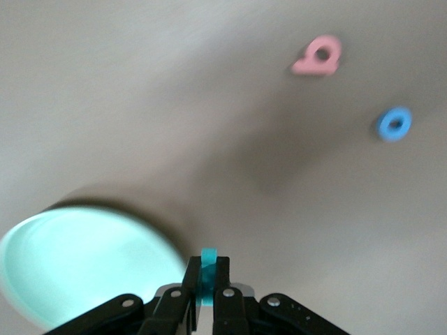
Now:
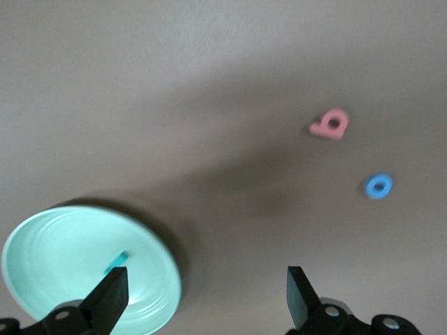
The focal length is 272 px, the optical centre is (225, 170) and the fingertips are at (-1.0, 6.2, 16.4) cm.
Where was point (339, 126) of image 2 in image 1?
[330, 57]
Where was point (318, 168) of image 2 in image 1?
[315, 116]
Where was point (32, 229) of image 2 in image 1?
[25, 236]
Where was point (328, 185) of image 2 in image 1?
[332, 134]
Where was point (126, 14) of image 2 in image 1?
out of view
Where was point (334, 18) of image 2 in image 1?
out of view
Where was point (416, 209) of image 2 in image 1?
out of view
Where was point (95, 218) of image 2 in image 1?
[91, 219]
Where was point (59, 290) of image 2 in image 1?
[65, 298]
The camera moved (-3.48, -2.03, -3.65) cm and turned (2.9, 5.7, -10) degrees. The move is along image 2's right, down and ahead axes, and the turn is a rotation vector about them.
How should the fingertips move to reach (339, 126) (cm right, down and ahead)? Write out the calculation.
Match in image 1: (330, 57)
Lens distortion: small
Without the rotation = (330, 57) rotated by (-2.9, -5.7, 10) degrees = (314, 93)
Shift in y = 93 - 126 = -33 px
Pixels from centre = 93 - 170 = -77 px
Depth = (focal length × move down - pixels from centre × move ahead) / shift = (272 × (-2.03) - (-77) × (-3.65)) / (-33) = (-552.16 - 281.05) / (-33) = -833.21 / (-33) = 25.2 cm
Right of the camera = (x - centre x) × depth / focal length = (339 - 225) × 25.2 / 272 = 10.6 cm
Down from the camera = (y - centre y) × depth / focal length = (126 - 170) × 25.2 / 272 = -4.1 cm
From the fingertips = (right, down, depth) - fingertips = (10.6, -4.1, 25.2) - (-1.0, 6.2, 16.4) = (11.6, -10.3, 8.8) cm
Between the fingers? no
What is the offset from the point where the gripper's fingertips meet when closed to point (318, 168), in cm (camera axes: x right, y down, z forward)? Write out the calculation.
Match in image 1: (315, 116)
Lens distortion: small
Without the rotation = (315, 116) rotated by (-2.9, -5.7, 10) degrees = (292, 145)
Shift in x = 292 - 318 = -26 px
Pixels from centre = 292 - 225 = 67 px
Depth = (focal length × move right - pixels from centre × move ahead) / shift = (272 × (-3.48) - 67 × (-3.65)) / (-26) = (-946.56 - (-244.55)) / (-26) = -702.01 / (-26) = 27.0 cm
Right of the camera = (x - centre x) × depth / focal length = (318 - 225) × 27.0 / 272 = 9.2 cm
Down from the camera = (y - centre y) × depth / focal length = (168 - 170) × 27.0 / 272 = -0.2 cm
From the fingertips = (right, down, depth) - fingertips = (9.2, -0.2, 27.0) - (-1.0, 6.2, 16.4) = (10.2, -6.4, 10.6) cm
Between the fingers? no
